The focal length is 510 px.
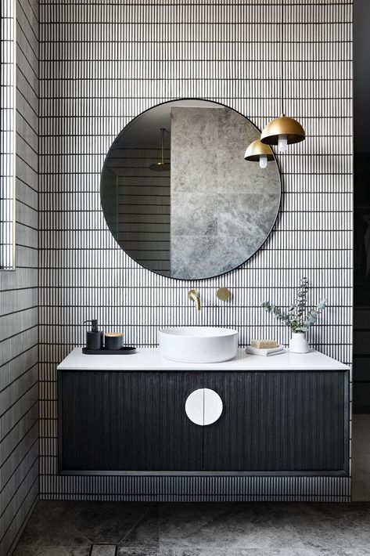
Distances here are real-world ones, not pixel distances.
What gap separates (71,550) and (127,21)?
99.4 inches

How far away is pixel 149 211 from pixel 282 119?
2.62 ft

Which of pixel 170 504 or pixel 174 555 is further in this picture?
pixel 170 504

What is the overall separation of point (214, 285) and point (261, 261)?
0.90ft

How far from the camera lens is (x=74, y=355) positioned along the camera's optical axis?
7.91 feet

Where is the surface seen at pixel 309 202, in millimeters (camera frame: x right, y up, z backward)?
(649, 394, -2672)

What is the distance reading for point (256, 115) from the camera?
8.74ft

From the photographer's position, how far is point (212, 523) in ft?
7.86

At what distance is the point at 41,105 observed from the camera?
8.64 feet

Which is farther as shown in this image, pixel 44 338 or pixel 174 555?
pixel 44 338

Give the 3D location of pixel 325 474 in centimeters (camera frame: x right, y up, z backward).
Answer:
(61, -85, -221)

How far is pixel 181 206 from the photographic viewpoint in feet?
8.68

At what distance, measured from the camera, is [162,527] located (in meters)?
2.35

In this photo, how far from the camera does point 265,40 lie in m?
2.66

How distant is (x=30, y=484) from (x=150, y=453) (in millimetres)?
710

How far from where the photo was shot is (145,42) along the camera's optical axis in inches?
104

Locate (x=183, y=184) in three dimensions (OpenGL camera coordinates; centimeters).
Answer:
(-1, 48, -264)

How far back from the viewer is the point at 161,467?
2191 millimetres

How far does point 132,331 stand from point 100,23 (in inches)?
63.0

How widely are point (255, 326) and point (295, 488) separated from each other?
2.80 feet

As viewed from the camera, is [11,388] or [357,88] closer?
[11,388]
